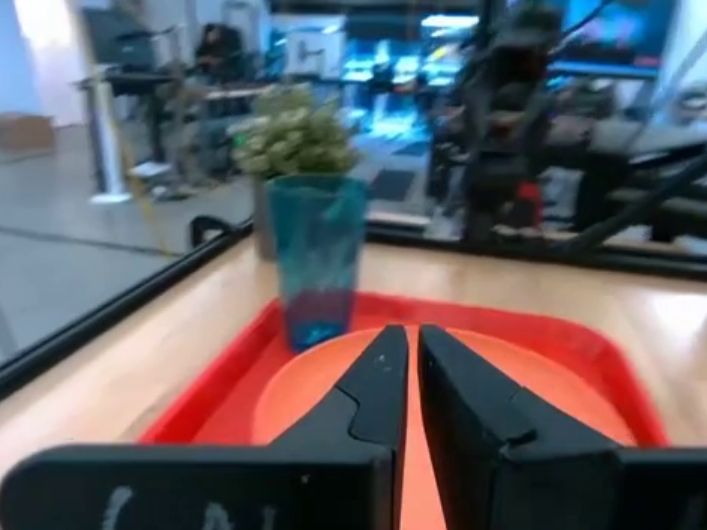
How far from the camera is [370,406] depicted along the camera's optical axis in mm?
68

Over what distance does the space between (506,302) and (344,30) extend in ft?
15.911

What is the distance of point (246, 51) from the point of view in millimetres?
4958

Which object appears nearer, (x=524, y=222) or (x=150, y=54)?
(x=524, y=222)

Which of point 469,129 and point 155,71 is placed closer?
point 469,129

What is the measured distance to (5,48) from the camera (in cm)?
513.4

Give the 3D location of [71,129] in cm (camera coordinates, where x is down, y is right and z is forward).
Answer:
(-151.2, -315.7, 549.0)

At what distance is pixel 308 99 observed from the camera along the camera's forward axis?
634 mm

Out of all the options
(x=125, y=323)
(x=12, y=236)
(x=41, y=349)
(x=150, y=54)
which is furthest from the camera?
(x=150, y=54)

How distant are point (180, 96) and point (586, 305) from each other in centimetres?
493.4

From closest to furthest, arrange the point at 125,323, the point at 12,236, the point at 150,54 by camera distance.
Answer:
1. the point at 125,323
2. the point at 12,236
3. the point at 150,54

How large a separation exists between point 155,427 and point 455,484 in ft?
1.028

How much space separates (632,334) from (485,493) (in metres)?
0.554

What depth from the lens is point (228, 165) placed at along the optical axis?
518.1cm

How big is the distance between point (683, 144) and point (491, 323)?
0.831 meters

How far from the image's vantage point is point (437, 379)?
0.083m

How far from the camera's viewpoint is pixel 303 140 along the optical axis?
0.616 metres

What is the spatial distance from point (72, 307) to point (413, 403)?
245.5 centimetres

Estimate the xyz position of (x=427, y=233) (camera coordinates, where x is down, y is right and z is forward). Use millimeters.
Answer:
(-51, 120, 788)

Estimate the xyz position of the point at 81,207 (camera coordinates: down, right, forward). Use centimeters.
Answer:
(-45.6, -217.2, 392.3)

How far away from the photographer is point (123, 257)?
9.869ft

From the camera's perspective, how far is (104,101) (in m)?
4.005
